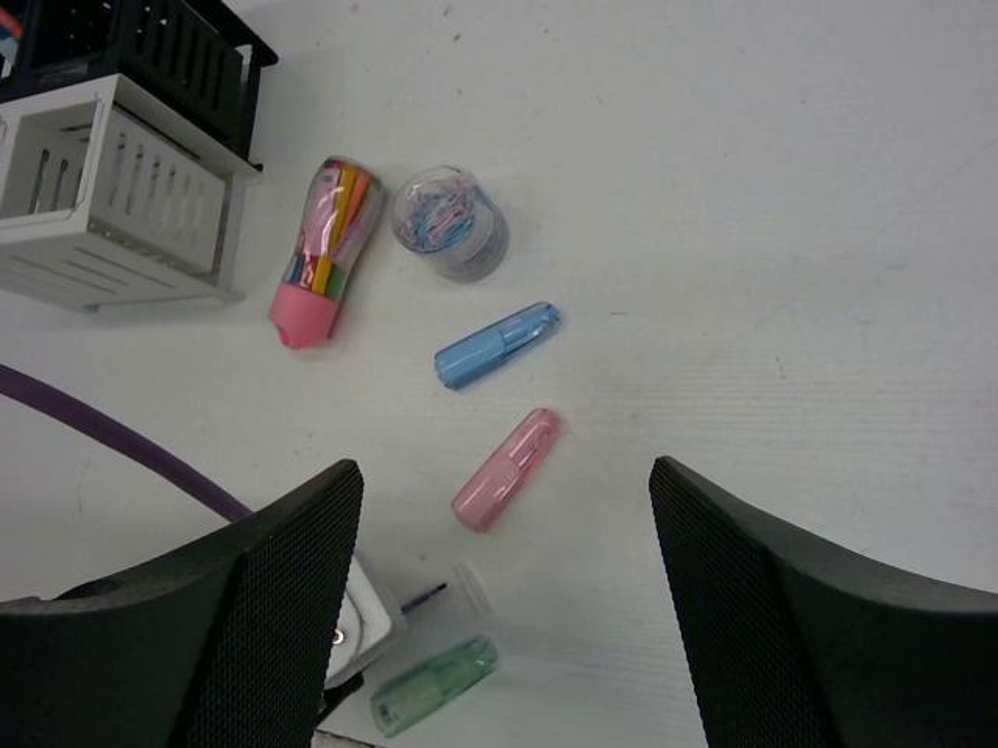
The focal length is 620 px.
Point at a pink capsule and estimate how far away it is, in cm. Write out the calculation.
Pixel: (507, 468)
Opposite edges: (463, 522), (554, 413)
Span in pixels = √((554 - 463)² + (522 - 413)²) = 142 px
Real span ≈ 8.4 cm
Distance = focal length × real span / span in pixels = 620 × 8.4 / 142 = 36.7 cm
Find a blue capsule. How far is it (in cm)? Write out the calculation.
Pixel: (496, 346)
Opposite edges: (437, 375), (558, 315)
Span in pixels = √((558 - 437)² + (375 - 315)²) = 135 px
Real span ≈ 8.5 cm
Distance = focal length × real span / span in pixels = 620 × 8.5 / 135 = 39.0 cm
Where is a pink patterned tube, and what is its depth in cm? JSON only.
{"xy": [329, 250], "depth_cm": 41.1}
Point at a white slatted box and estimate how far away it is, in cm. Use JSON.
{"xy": [116, 211], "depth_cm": 37.9}
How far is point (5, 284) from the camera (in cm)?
46.6
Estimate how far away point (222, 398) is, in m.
0.466
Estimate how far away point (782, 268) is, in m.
0.341
